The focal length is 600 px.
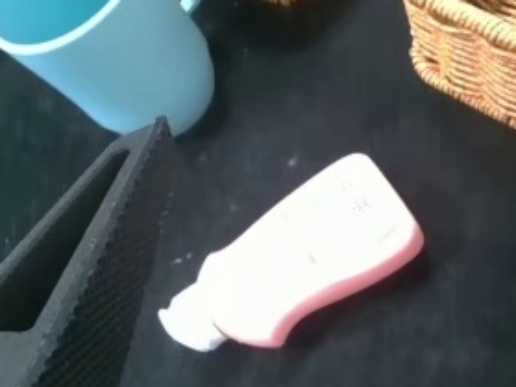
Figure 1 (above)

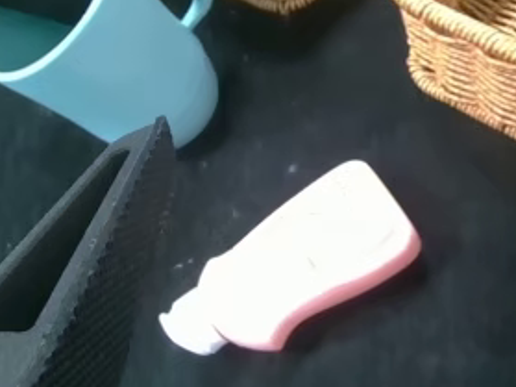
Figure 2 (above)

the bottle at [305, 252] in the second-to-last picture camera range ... 9.9 inches
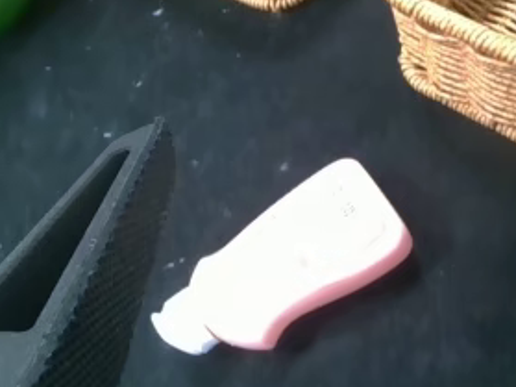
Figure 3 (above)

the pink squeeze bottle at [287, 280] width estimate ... 1.8 inches
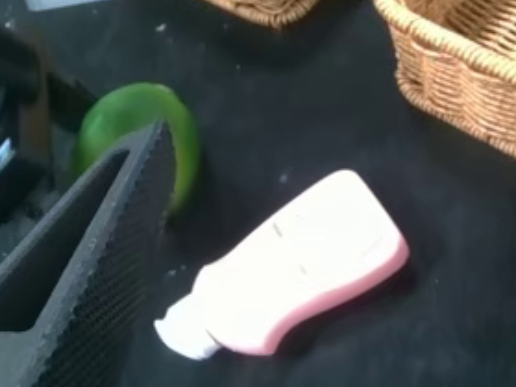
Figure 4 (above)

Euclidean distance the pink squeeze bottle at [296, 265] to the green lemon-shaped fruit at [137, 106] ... 4.5 inches
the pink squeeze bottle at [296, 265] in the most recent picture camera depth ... 10.4 inches
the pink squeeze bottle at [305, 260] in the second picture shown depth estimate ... 10.0 inches
